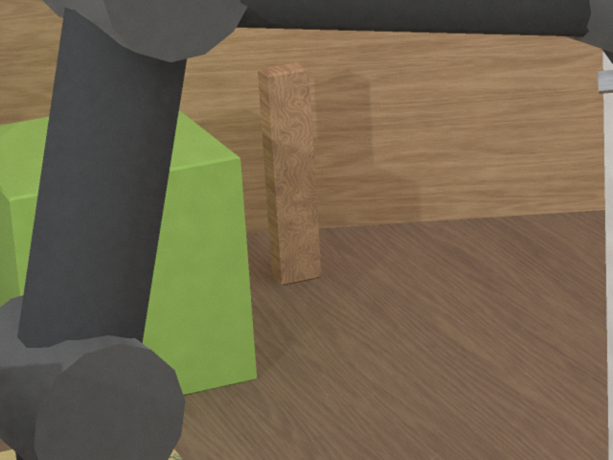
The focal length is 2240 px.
How far is pixel column 186, row 433 from where the picture was taken?
Options: 2.16 m | 3.54 m
3.54 m
how far is pixel column 62, row 408 from pixel column 601, row 92 in real life
Options: 0.23 m | 0.32 m | 0.46 m | 0.64 m
0.46 m
Pixel column 134, row 339 is how far from the camera?
Options: 1.39 m | 0.65 m | 2.96 m
1.39 m
What distance is pixel column 102, row 433 from the camera at?
Options: 2.68 m | 1.37 m
1.37 m
Compute the depth of pixel column 183, row 439 in camera coordinates.
Options: 3.52 m | 1.93 m
3.52 m
How far is pixel column 601, row 92 from where the picture was taken?
Options: 1.56 m | 0.78 m | 3.11 m | 6.21 m
1.56 m
Find the distance between pixel column 129, row 386 and the camera.
Options: 0.34 m | 1.38 m | 0.68 m | 0.17 m
1.38 m
